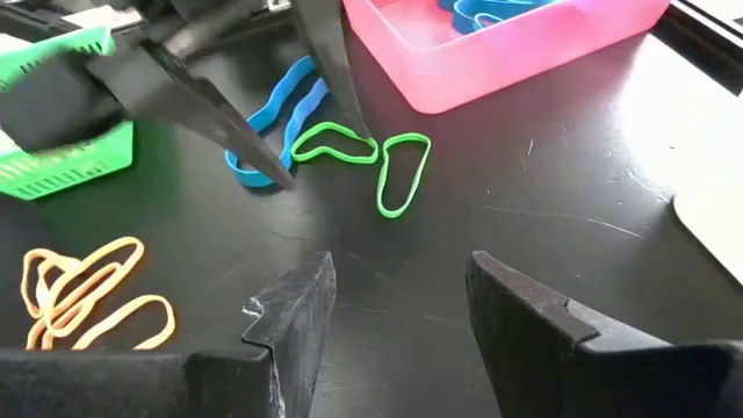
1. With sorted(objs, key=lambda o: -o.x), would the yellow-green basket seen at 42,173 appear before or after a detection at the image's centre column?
after
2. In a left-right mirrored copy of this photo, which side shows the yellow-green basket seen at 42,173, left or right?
right
